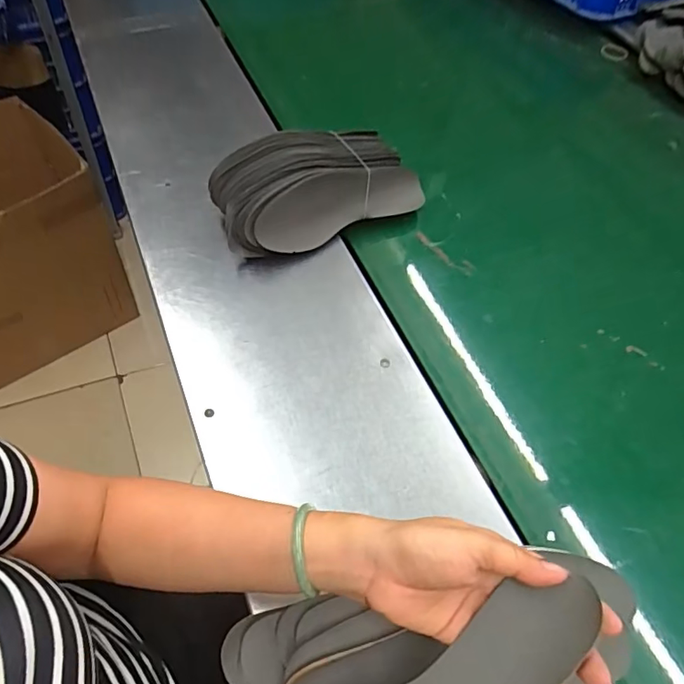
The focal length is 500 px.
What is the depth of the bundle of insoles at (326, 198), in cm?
63.8
